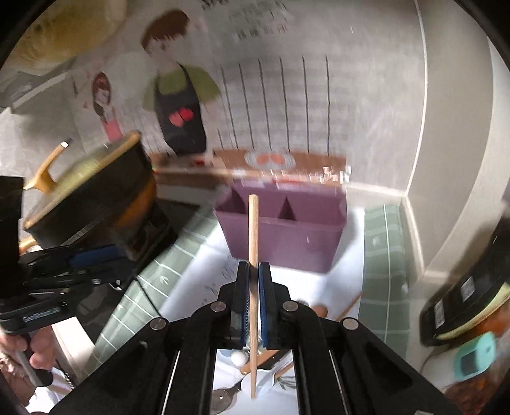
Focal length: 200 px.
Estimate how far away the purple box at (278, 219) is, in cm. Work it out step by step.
Real size ≈ 13.4 cm
Edge pixels: (272, 264), (284, 183)
Size in the image = √((284 - 272)² + (264 - 183)²) = 82 px
Depth = focal length · real size / size in the image = 200 · 13.4 / 82 = 32.7 cm
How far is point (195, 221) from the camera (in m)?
0.425
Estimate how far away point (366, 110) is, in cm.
26.9
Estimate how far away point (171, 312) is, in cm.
27.7
